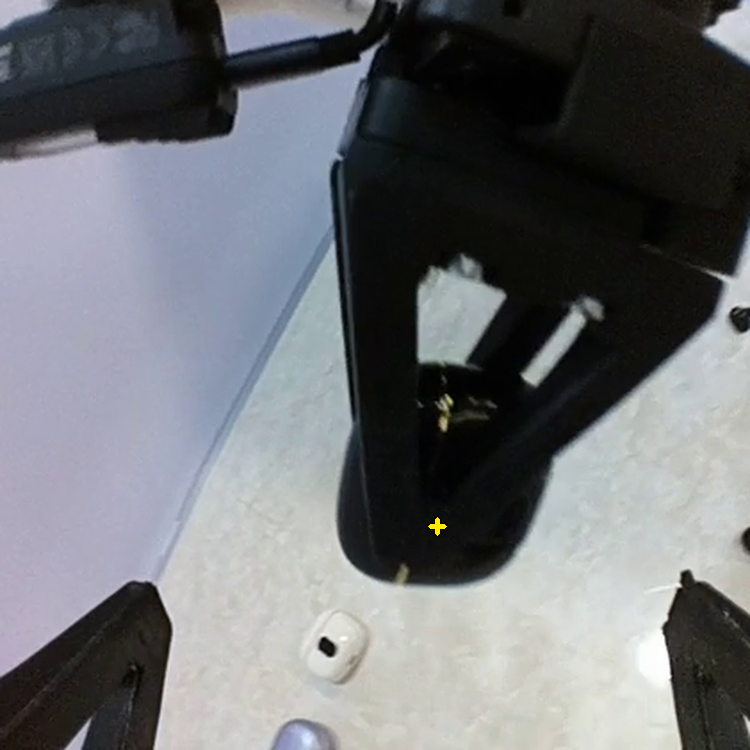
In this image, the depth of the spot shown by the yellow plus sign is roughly 0.11 m.
